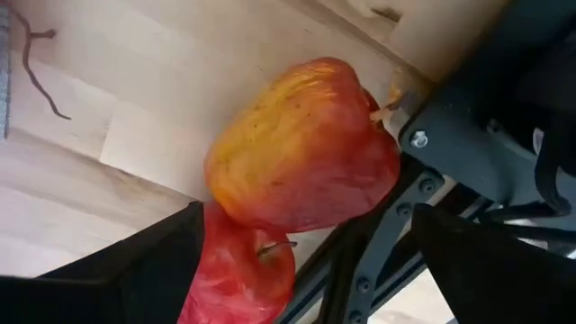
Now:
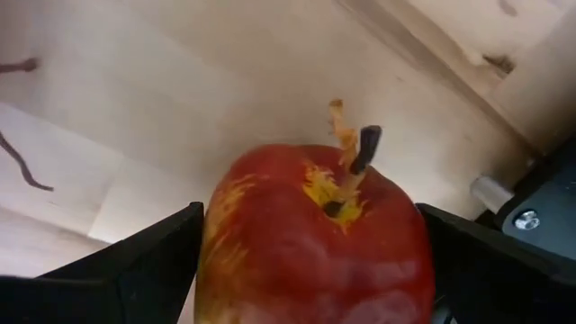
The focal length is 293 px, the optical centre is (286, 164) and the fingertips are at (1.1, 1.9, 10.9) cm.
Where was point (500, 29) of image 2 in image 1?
out of view
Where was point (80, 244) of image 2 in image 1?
[95, 168]
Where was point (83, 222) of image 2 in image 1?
[94, 150]
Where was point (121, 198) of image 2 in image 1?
[120, 132]
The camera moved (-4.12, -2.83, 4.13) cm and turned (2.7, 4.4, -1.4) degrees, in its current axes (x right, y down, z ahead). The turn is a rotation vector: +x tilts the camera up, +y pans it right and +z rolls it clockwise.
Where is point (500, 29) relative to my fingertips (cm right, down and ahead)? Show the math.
Same point in image 1: out of view, so can't triangulate
Depth ~ 10.5 cm
Right of the camera = (x - centre x) * depth / focal length = (500 - 286) * 10.5 / 293 = 7.7 cm
Down from the camera = (y - centre y) * depth / focal length = (29 - 164) * 10.5 / 293 = -4.8 cm
Offset = (right, down, depth) - fingertips = (7.7, -4.8, 10.5) - (1.1, 1.9, 10.9) = (6.6, -6.7, -0.4) cm
Would the fingertips close on that exact spot? no
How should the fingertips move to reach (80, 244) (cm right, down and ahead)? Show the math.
Same point in image 1: (95, 168)
Lens distortion: small
Without the rotation = (95, 168) rotated by (-2.7, -4.4, 1.4) degrees = (61, 177)
Parallax in y = 177 - 244 = -67 px
Pixels from centre = 177 - 164 = 13 px
Depth = (focal length * move down - pixels from centre * move ahead) / parallax = (293 * (-2.83) - 13 * 4.13) / (-67) = (-829.19 - 53.69) / (-67) = -882.88 / (-67) = 13.2 cm
Right of the camera = (x - centre x) * depth / focal length = (80 - 286) * 13.2 / 293 = -9.3 cm
Down from the camera = (y - centre y) * depth / focal length = (244 - 164) * 13.2 / 293 = 3.6 cm
Offset = (right, down, depth) - fingertips = (-9.3, 3.6, 13.2) - (1.1, 1.9, 10.9) = (-10.4, 1.7, 2.3) cm
Would the fingertips close on that exact spot? no
